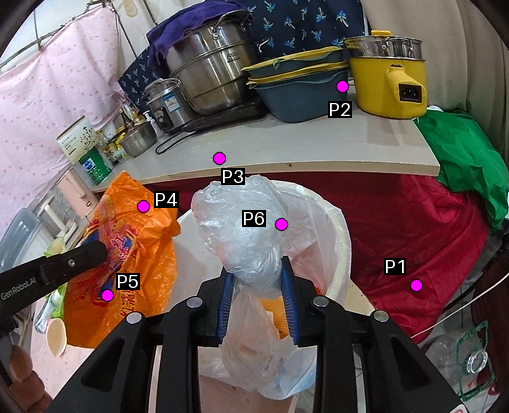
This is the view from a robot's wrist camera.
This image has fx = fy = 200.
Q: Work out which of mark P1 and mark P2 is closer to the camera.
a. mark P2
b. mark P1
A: a. mark P2
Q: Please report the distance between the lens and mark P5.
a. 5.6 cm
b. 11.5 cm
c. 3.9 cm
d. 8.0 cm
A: b. 11.5 cm
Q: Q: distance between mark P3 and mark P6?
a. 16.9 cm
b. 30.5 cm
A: b. 30.5 cm
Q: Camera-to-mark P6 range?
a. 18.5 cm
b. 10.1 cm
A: b. 10.1 cm
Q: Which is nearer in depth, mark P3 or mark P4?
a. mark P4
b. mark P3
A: a. mark P4
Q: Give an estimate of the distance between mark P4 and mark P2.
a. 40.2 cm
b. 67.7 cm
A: a. 40.2 cm
